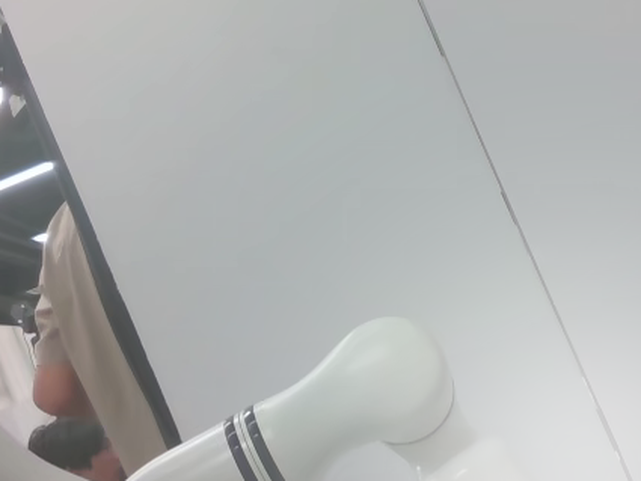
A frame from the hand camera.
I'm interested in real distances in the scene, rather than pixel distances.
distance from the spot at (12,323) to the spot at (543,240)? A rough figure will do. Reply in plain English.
Straight line: 473 cm.
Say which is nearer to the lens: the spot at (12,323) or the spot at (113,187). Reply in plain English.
The spot at (113,187) sits closer.
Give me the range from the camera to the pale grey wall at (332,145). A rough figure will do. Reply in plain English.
It's about 97 cm away.
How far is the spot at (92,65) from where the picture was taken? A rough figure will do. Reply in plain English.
It's about 102 cm away.
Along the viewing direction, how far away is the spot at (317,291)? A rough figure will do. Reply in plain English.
That's 96 cm.
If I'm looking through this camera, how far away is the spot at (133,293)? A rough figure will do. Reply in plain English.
I'd say 101 cm.
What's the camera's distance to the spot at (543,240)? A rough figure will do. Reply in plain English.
92 cm.
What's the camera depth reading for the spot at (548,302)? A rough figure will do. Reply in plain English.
It's roughly 92 cm from the lens.
